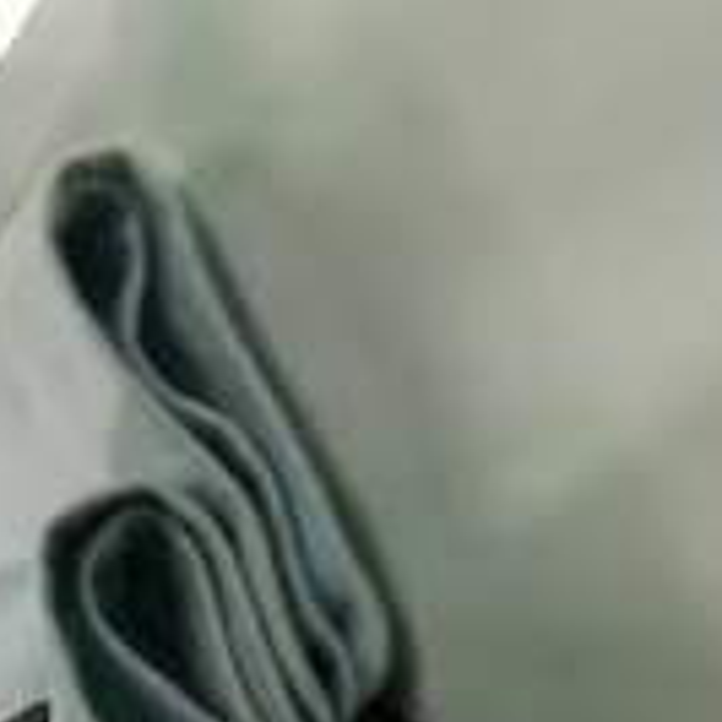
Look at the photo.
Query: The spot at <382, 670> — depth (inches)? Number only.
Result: 6.7
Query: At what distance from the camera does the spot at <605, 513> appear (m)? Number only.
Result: 0.139
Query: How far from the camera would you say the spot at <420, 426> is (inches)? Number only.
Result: 6.0
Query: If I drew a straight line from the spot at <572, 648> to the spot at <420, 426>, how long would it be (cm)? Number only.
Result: 3.2
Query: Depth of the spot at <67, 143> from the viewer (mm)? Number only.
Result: 182
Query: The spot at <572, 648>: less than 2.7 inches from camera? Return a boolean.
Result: False
